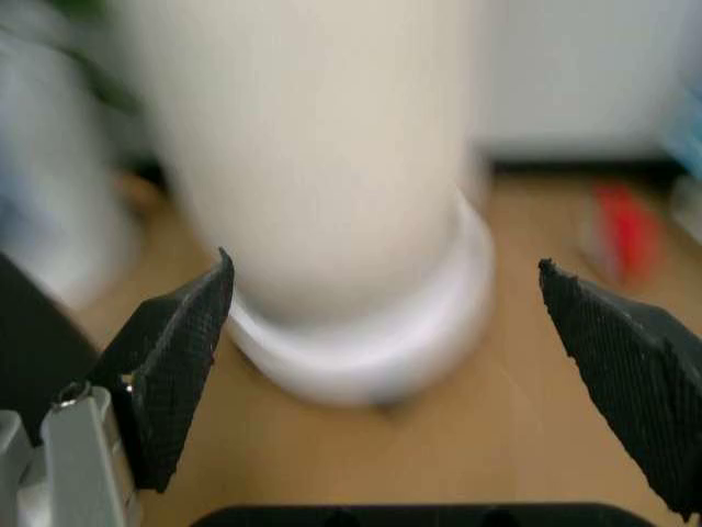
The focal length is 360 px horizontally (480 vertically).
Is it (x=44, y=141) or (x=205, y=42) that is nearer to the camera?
(x=205, y=42)

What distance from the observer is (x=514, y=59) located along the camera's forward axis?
2.316 feet

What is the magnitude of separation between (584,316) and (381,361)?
337mm

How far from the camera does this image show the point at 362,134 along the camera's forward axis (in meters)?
0.312

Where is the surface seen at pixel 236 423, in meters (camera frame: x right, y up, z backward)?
(-0.164, -0.170, -0.507)

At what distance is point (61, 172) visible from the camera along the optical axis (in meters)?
0.701

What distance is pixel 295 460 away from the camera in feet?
1.490

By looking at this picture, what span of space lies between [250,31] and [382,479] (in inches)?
14.79

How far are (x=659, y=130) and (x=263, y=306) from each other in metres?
0.774

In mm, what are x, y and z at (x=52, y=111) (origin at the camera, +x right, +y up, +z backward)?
(-576, 222, -675)

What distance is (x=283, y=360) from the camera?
446 millimetres

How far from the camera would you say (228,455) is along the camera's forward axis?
476mm

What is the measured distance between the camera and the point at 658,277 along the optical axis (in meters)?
0.550

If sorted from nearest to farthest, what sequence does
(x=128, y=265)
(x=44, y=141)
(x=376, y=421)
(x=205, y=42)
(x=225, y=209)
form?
(x=205, y=42) → (x=225, y=209) → (x=376, y=421) → (x=44, y=141) → (x=128, y=265)

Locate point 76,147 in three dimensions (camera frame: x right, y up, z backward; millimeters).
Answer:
(-566, 181, -723)

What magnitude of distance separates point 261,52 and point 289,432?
0.360 meters

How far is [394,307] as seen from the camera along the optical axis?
423 millimetres

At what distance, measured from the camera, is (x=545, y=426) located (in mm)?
428

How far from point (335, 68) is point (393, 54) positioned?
50mm

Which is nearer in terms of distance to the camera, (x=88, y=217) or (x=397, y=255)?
(x=397, y=255)

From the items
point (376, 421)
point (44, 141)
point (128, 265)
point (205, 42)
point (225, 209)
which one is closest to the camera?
point (205, 42)

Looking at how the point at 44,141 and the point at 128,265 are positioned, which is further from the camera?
the point at 128,265

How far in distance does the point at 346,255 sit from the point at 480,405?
24.7cm
